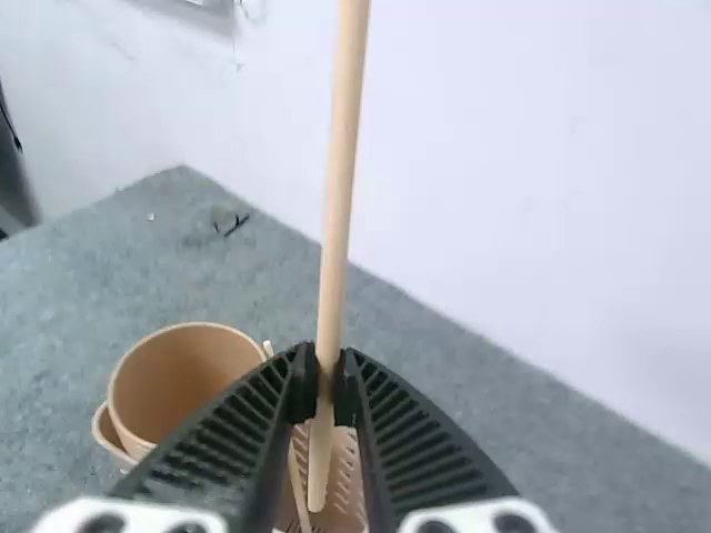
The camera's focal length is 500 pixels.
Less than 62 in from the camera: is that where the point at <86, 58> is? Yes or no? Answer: Yes
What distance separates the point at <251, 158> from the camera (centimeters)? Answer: About 63.8 cm
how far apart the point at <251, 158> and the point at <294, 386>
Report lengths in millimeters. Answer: About 564 mm
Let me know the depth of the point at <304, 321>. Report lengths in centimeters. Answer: About 50.8 cm
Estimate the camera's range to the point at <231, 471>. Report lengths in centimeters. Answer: About 8.6 cm
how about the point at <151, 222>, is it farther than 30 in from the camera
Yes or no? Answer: No
